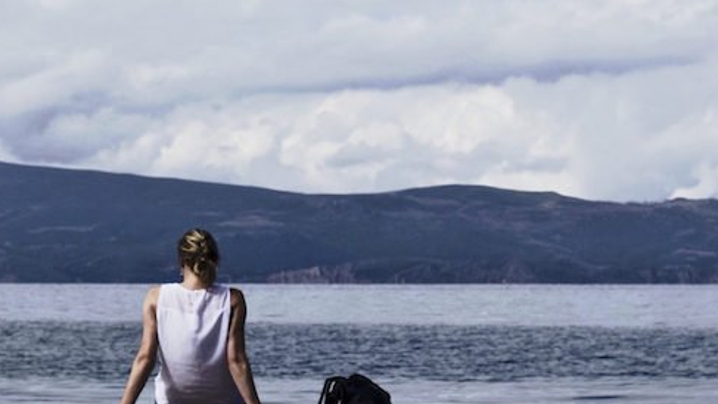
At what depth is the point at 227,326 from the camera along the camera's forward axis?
14.0 meters

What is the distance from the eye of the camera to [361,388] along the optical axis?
1547 cm

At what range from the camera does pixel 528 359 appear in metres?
68.8

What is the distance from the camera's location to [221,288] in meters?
14.2

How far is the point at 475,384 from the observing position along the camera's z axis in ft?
172

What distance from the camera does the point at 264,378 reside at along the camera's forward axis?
55.4 metres

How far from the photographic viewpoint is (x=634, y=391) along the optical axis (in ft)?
164

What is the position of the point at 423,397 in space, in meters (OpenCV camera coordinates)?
(1.61, 4.84, 45.59)

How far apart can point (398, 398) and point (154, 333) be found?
1235 inches

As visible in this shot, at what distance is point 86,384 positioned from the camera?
52.0 meters

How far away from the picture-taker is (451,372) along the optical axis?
58906 millimetres

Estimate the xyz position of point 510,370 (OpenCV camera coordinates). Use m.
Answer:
(4.94, 5.51, 60.18)

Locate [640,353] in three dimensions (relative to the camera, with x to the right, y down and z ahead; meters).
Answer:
(11.24, 6.07, 74.35)
